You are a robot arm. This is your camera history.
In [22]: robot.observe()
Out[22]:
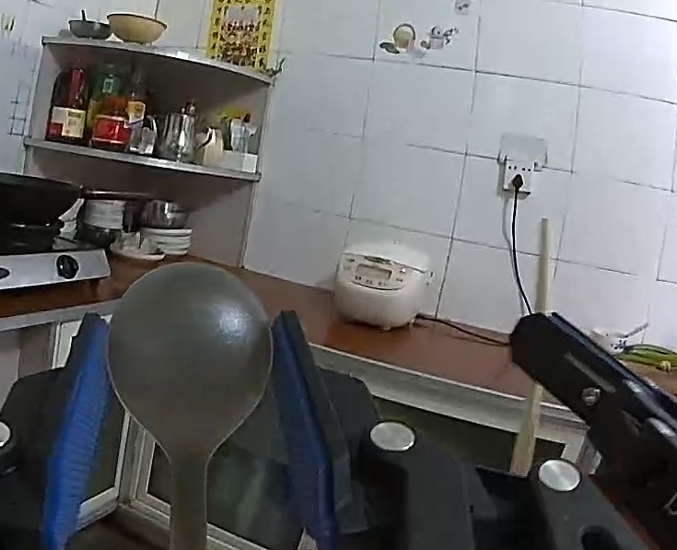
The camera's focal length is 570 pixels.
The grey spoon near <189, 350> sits 0.11 metres from the camera.
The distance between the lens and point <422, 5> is 1.61 metres.
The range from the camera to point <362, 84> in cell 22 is 1.70 metres.
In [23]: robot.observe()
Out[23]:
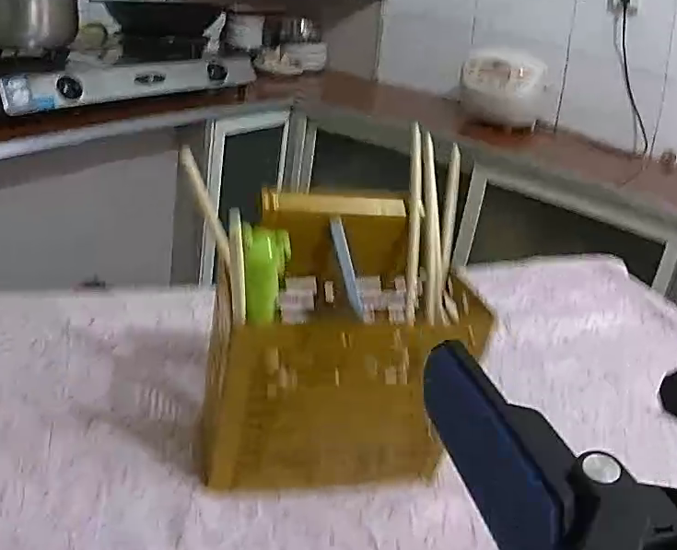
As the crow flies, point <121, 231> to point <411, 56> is 1.16 metres.
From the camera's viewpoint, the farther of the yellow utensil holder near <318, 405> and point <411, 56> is point <411, 56>.
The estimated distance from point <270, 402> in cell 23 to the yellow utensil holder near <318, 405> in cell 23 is 0.03 metres.
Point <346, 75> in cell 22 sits 1.71 metres from the camera.
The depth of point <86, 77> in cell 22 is 1.52 metres.
